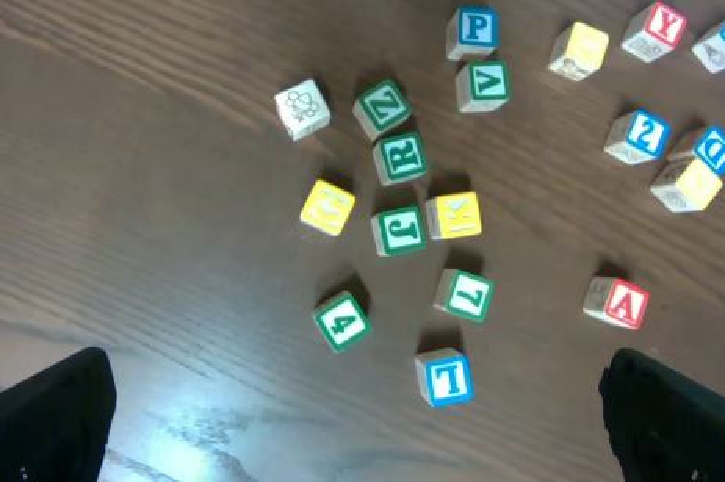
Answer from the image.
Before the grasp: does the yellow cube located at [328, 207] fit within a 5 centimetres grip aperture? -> yes
